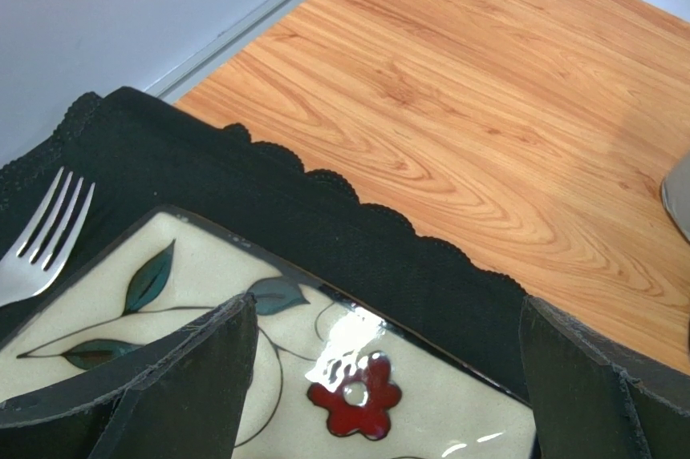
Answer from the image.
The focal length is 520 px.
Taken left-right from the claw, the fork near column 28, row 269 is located 16.7 cm to the left.
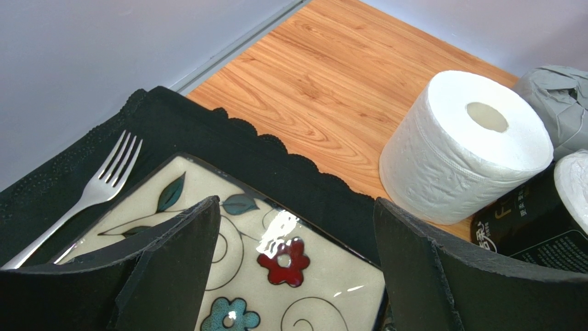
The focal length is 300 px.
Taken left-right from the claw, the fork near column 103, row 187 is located 16.2 cm to the left.
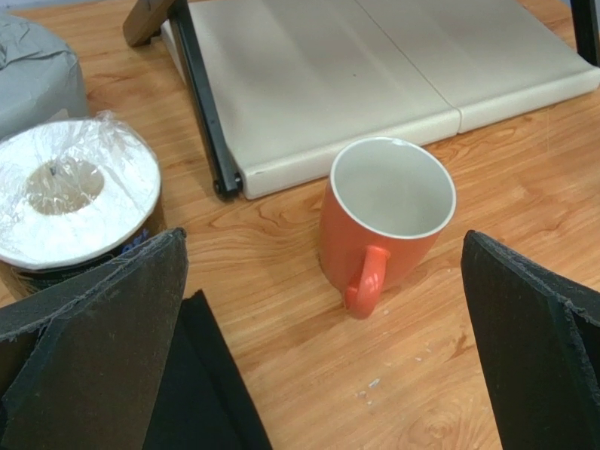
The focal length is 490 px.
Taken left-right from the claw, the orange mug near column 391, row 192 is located 4.6 cm to the right.
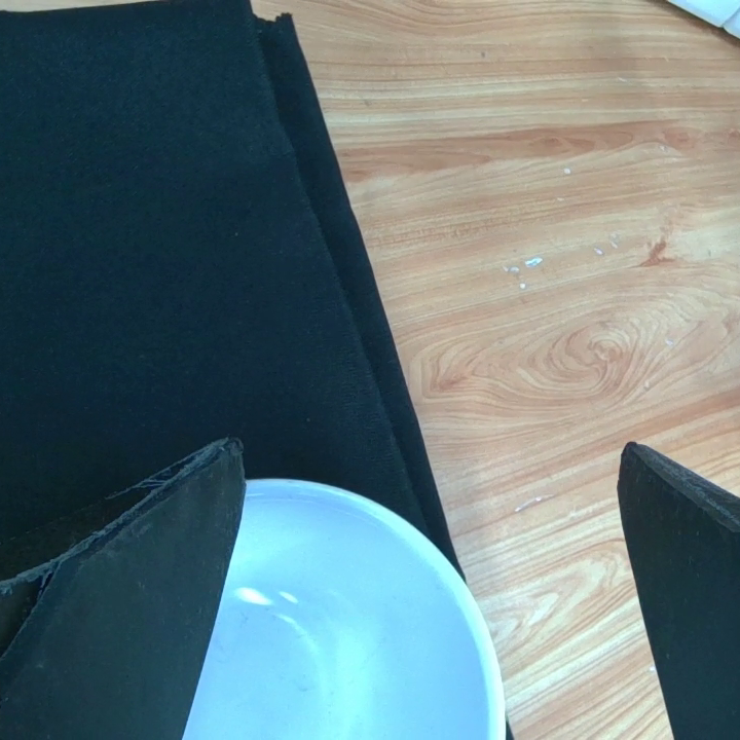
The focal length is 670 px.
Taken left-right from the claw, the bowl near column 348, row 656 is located 2.4 cm to the left.
